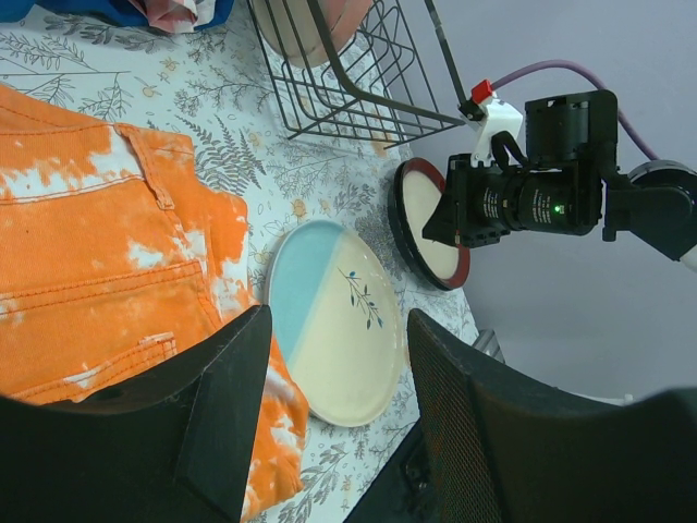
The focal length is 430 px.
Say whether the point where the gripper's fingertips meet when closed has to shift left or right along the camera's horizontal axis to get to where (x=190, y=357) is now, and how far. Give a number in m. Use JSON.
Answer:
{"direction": "left", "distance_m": 0.033}

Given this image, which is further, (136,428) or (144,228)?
(144,228)

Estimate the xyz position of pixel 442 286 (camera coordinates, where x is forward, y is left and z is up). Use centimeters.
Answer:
(59.7, -14.3, -2.9)

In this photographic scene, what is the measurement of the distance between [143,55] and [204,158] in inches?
3.64

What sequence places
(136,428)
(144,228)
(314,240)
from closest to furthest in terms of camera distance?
(136,428), (144,228), (314,240)

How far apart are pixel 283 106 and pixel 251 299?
0.24 metres

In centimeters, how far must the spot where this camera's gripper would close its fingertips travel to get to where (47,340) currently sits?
15.6

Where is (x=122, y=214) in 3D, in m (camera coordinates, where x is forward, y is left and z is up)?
(0.250, 0.128, 0.030)

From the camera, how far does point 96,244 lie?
23.7cm

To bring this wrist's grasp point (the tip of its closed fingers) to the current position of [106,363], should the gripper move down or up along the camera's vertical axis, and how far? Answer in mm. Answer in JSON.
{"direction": "down", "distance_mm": 35}

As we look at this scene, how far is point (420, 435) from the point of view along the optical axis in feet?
1.65

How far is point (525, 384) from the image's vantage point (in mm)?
81

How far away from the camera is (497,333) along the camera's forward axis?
765 millimetres

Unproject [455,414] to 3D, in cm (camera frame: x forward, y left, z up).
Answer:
(8.2, -2.2, -2.9)

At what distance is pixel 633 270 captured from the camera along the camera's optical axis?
62.4 cm

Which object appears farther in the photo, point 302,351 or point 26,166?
point 302,351

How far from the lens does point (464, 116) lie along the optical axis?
44.4cm

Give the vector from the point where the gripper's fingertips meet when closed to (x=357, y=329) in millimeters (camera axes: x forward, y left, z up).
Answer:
(302, -20, -50)

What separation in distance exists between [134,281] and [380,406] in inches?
11.21

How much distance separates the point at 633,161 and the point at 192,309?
2.029 feet

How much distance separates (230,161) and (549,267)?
539 millimetres

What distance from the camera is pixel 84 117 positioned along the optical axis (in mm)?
258

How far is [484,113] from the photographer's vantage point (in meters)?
0.43

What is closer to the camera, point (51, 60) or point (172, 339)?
point (172, 339)

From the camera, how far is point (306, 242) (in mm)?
428

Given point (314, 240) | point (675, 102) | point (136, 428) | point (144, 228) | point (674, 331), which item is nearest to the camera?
point (136, 428)

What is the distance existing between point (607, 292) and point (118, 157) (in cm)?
68.1
